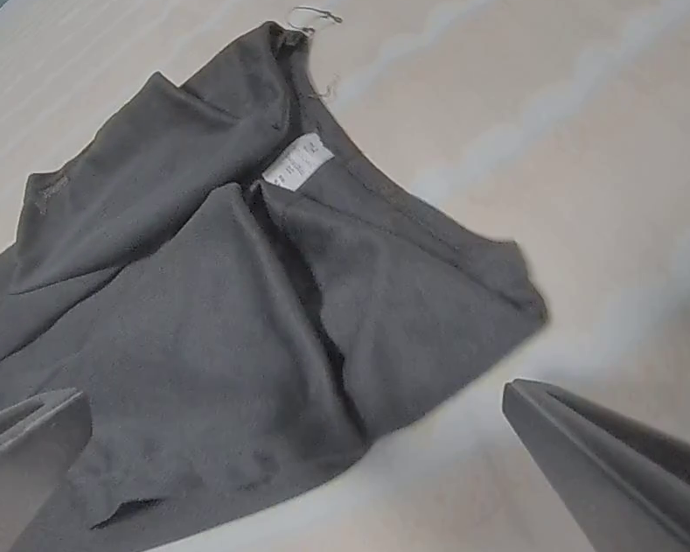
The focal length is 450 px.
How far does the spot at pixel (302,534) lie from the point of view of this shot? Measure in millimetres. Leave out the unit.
139

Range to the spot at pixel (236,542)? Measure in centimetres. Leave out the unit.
14.5

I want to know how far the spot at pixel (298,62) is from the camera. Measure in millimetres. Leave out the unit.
224

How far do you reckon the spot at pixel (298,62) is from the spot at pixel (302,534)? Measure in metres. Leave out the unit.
0.214

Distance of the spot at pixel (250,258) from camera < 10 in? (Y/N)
Y

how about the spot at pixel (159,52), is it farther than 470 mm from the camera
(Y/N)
N

